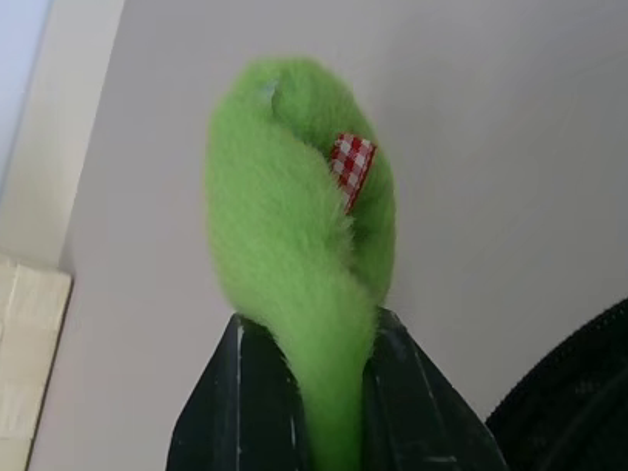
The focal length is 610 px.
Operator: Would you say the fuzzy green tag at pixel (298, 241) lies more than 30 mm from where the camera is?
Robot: Yes.
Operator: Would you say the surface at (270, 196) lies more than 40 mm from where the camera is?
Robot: Yes.
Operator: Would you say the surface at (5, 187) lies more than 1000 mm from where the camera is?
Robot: No.
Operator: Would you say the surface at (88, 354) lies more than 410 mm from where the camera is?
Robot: No.
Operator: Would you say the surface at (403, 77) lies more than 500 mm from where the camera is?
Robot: No.
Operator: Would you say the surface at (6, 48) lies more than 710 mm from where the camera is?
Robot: No.
